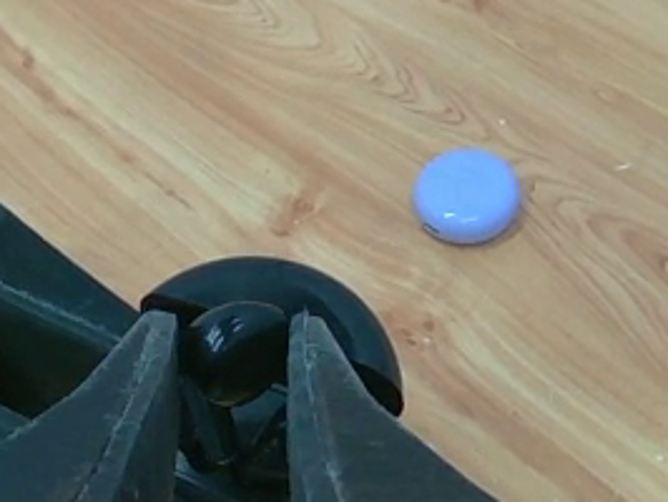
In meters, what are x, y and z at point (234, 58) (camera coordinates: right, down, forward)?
(-0.058, -0.111, 0.558)

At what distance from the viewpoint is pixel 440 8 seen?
56.4 centimetres

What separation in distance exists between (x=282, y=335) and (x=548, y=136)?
0.38 metres

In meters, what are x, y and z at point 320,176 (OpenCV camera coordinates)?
(-0.008, -0.038, 0.498)

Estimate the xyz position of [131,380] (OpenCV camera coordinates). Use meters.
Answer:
(-0.024, 0.015, 0.115)

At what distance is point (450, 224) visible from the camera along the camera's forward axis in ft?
1.49

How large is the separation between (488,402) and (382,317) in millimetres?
62

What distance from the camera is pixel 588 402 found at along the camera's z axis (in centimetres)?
41.2

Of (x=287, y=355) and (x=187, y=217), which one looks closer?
(x=287, y=355)

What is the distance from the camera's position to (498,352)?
42.9cm

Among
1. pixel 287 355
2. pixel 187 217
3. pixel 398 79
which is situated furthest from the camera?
pixel 398 79

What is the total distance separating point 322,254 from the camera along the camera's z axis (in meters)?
0.47

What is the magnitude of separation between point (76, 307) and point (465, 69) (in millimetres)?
383

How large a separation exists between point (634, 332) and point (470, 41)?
199 millimetres

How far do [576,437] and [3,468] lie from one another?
344 mm

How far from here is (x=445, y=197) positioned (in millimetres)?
459

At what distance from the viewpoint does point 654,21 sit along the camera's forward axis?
1.769 feet

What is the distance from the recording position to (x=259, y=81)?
54.4 cm

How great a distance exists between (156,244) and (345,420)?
0.39 metres

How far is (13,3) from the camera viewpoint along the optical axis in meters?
0.61

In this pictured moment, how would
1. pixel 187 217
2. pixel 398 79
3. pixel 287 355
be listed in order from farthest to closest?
pixel 398 79 > pixel 187 217 > pixel 287 355

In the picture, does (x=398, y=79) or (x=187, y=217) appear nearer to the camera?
(x=187, y=217)
